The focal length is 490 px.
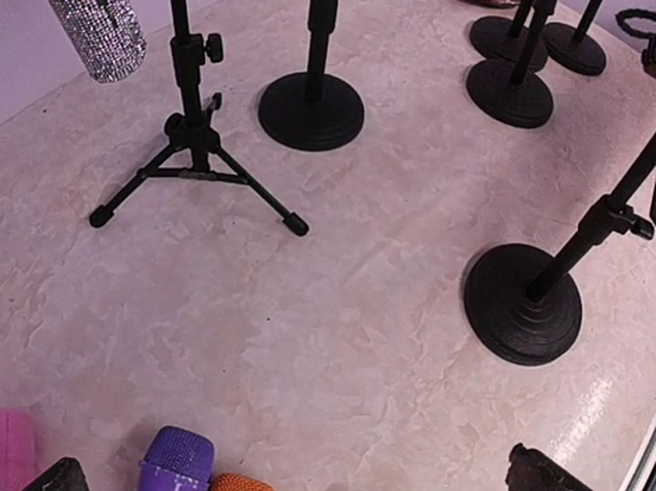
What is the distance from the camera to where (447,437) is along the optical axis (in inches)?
13.59

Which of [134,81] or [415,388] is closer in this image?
[415,388]

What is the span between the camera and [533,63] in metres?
0.595

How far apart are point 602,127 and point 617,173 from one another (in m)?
0.079

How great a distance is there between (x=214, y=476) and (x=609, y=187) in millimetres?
498

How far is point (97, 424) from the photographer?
321 millimetres

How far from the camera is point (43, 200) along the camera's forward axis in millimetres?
418

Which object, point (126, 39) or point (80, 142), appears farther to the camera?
point (80, 142)

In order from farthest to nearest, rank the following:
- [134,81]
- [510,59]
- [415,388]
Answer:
[510,59], [134,81], [415,388]

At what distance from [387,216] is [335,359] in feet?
0.470

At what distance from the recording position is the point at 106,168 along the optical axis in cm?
44.6

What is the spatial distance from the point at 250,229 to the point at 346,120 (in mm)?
156

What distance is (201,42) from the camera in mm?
316

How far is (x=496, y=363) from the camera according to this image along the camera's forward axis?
38.0 cm

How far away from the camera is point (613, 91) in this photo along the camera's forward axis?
60.8 cm

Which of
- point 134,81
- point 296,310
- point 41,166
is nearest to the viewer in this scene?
point 296,310

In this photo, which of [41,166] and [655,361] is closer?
[655,361]

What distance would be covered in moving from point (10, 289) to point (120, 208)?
0.414 feet

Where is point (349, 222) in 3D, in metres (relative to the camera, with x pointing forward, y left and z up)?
(0.439, -0.019, 0.020)

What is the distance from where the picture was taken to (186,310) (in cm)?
37.8

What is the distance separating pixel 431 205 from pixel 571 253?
15.7 cm

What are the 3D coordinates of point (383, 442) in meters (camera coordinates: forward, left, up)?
(0.339, -0.042, -0.143)

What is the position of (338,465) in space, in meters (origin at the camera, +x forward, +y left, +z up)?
(0.328, -0.009, -0.156)
